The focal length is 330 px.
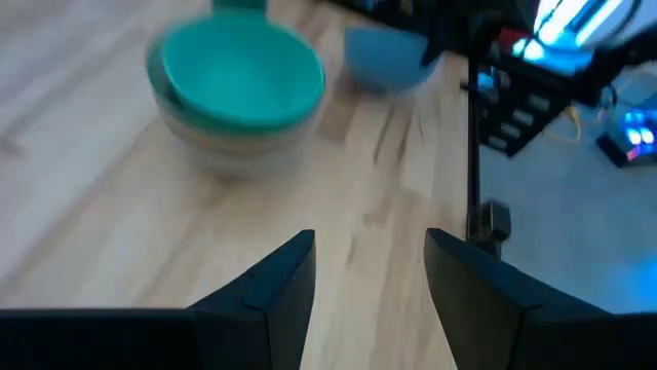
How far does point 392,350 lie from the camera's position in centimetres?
32.5

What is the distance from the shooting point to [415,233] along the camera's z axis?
1.349 ft

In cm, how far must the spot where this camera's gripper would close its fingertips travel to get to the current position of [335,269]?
25.7

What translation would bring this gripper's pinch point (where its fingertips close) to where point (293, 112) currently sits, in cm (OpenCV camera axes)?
(-4.6, -8.9, 19.8)

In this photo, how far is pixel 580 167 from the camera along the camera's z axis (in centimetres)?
192.3

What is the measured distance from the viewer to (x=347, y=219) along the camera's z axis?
39.7cm

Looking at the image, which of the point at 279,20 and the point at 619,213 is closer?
the point at 279,20

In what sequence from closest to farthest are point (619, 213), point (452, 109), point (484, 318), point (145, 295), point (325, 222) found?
point (484, 318), point (145, 295), point (325, 222), point (452, 109), point (619, 213)

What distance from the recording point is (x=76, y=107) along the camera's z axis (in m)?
0.384

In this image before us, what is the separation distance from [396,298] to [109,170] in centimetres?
33.7

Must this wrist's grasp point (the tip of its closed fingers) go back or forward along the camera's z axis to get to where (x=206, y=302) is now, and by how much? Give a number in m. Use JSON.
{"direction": "back", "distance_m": 0.049}

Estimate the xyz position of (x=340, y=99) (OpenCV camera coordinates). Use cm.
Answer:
(1.4, -13.9, 51.6)

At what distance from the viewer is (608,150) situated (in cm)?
208.1

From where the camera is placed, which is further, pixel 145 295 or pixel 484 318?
pixel 145 295

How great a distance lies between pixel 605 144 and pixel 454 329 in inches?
104.50

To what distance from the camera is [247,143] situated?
1.042 feet

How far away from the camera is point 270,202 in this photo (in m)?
0.381

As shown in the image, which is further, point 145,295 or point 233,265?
point 233,265

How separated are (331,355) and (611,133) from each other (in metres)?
2.550

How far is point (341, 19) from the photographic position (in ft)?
2.142

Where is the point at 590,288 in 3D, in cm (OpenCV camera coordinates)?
(113.0, 43.4, 143.1)

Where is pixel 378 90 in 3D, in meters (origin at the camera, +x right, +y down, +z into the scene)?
(0.078, -0.162, 0.554)

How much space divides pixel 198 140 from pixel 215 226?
0.092 meters

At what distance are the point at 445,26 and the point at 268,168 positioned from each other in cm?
27.9

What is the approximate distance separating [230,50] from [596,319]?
372 millimetres

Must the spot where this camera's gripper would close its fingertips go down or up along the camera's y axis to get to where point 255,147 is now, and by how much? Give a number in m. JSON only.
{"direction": "up", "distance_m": 0.059}

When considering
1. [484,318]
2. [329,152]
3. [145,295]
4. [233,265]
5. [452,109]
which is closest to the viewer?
[484,318]
